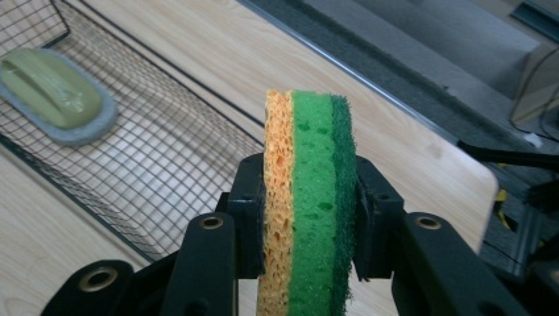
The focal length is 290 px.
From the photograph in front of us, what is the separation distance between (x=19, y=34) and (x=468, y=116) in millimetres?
1529

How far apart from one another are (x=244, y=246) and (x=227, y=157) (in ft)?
0.928

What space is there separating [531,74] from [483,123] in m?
0.394

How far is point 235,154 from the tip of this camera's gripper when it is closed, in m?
0.252

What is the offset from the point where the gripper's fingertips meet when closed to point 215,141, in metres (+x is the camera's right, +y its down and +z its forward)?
(-0.088, -0.027, 0.246)

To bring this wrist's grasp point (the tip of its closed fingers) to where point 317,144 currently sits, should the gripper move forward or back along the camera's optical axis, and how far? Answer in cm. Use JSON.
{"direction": "back", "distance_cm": 2.9}

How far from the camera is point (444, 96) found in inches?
52.38

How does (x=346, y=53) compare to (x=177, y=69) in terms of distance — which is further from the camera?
(x=346, y=53)

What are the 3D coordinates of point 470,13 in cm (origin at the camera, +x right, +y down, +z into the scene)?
(108.1, -81.6, 161.0)

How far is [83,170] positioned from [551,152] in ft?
5.824

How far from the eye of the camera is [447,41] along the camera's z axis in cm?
148.9

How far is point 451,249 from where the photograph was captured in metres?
0.061

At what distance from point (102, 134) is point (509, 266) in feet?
4.333

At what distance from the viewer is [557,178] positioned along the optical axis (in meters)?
1.228

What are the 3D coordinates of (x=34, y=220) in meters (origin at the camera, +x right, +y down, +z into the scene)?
(-0.249, 0.064, 0.290)

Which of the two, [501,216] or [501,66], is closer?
[501,216]

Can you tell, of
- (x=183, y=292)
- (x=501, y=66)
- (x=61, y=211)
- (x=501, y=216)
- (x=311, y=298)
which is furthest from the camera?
(x=501, y=66)

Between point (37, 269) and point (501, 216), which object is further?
point (501, 216)

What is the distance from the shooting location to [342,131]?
0.085 m

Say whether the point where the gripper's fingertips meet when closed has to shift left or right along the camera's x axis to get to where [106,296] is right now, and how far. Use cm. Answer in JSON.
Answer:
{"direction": "left", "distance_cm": 4.0}

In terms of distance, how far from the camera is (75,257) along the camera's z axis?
0.284 meters

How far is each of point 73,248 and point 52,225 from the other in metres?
0.033

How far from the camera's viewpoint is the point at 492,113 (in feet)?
4.400

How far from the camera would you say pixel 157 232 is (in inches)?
12.01

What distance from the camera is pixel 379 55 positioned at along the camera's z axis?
1359 millimetres

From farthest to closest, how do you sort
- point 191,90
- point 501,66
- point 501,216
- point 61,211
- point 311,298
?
point 501,66
point 501,216
point 191,90
point 61,211
point 311,298

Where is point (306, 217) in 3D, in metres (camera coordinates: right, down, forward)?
(0.007, 0.016, 0.078)
